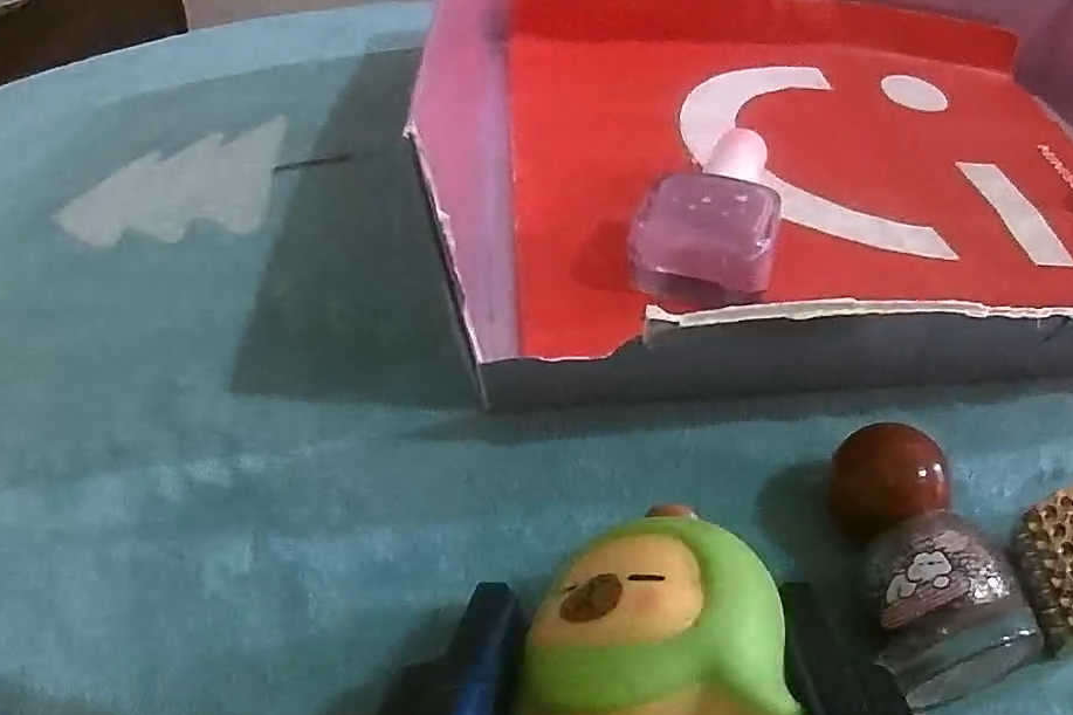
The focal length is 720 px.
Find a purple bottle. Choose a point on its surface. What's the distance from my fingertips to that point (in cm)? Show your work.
Where the fingertips would meet: at (636, 607), depth: about 13.1 cm
Purple bottle: at (706, 229), depth: about 16.7 cm
Forward = object depth - fingertip depth = 16.7 - 13.1 = 3.6 cm
Right of the fingertips: about 1.6 cm
Down from the fingertips: about -8.0 cm
Distance = sqrt(forward^2 + right^2 + down^2) = sqrt(3.6^2 + 1.6^2 + (-8.0)^2) = 8.9 cm
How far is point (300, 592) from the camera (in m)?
0.125
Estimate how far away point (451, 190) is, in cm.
12.8
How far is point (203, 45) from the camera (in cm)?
29.2
